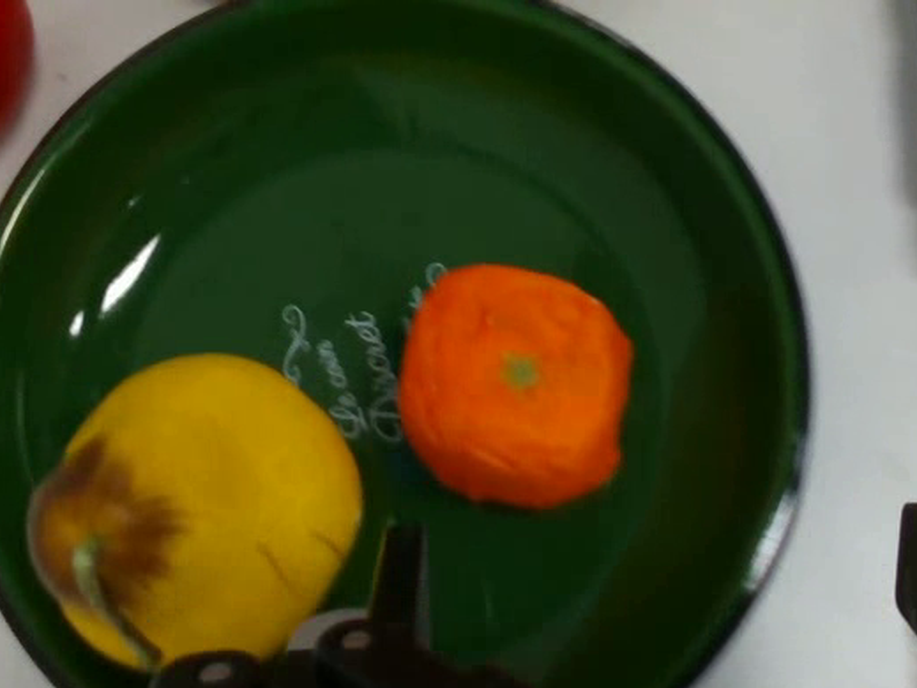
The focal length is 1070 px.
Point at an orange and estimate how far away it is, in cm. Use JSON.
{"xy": [516, 382], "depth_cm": 25.0}
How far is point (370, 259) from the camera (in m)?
0.305
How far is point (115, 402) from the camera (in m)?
0.250
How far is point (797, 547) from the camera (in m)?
0.285
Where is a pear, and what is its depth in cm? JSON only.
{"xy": [205, 506], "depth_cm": 23.3}
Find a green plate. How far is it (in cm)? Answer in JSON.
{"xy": [451, 161], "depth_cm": 30.9}
